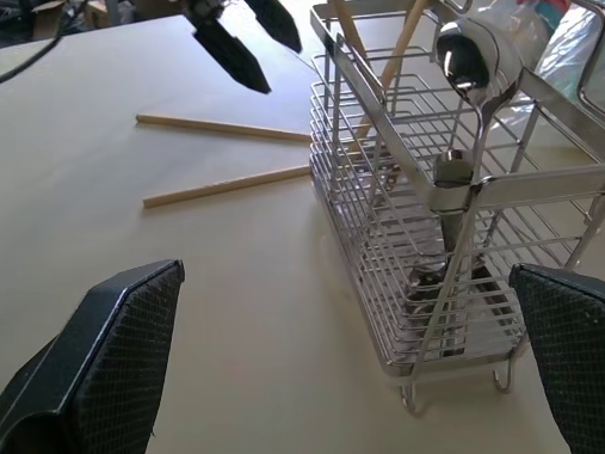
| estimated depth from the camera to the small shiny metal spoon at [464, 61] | 9 inches |
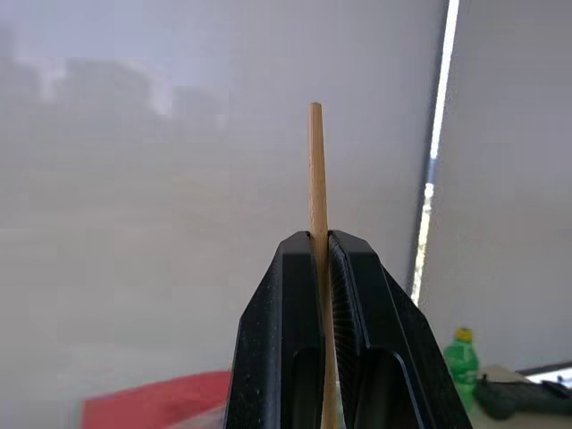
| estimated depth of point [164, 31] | 18 inches |
